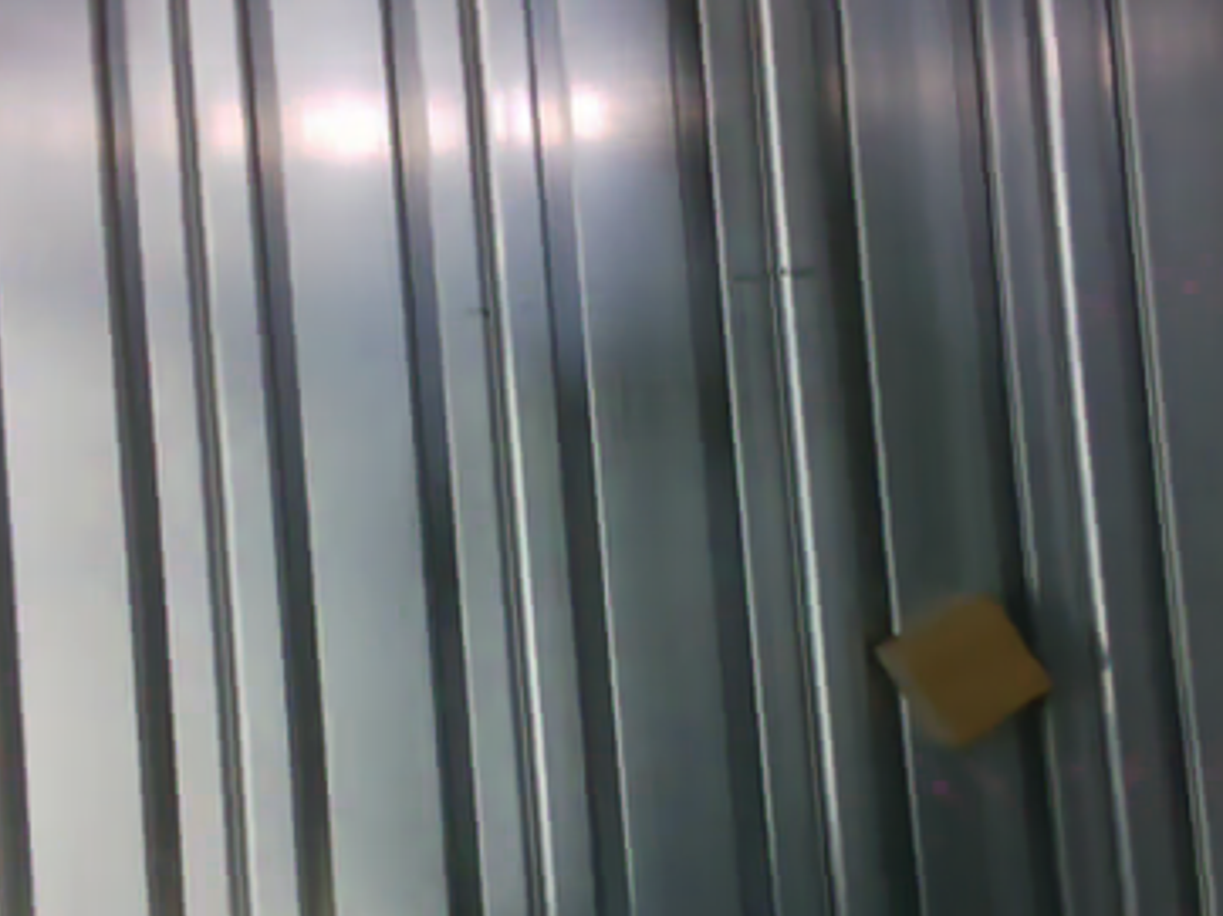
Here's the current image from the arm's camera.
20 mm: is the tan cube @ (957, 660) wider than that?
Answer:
Yes.
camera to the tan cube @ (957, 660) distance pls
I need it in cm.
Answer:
I'd say 38.9 cm.
